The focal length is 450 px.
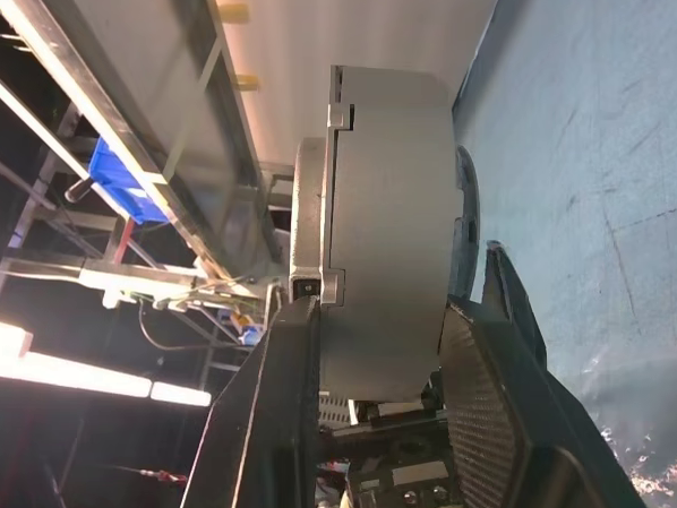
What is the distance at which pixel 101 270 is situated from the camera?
895 millimetres

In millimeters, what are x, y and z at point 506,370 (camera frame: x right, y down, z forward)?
(26, 18, 69)

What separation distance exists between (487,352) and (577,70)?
32.9cm

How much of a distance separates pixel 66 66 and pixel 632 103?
42.2 centimetres

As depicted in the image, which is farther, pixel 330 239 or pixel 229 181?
pixel 229 181

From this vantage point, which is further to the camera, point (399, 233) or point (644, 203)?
point (644, 203)

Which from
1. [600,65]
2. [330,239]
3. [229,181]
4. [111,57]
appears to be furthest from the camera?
[229,181]

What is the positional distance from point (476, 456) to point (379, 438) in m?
0.095

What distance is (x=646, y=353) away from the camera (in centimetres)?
19.7

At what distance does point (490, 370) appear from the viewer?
2.74 inches

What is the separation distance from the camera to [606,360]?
0.735 ft

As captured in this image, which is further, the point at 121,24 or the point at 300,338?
the point at 121,24

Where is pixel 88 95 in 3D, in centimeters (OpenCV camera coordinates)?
(-23.4, -14.9, 40.9)

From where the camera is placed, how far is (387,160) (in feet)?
0.303

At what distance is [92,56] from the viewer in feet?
1.251

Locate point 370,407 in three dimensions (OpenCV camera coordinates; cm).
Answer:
(1.2, 5.9, 17.1)

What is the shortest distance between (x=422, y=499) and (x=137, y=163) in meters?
0.496

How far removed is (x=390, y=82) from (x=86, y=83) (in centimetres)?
39.2

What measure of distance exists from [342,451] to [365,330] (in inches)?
3.54

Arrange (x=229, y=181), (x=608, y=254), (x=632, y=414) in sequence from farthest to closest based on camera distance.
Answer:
1. (x=229, y=181)
2. (x=608, y=254)
3. (x=632, y=414)

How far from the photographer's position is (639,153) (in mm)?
231

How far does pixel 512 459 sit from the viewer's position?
0.061 m

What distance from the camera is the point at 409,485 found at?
15.4cm
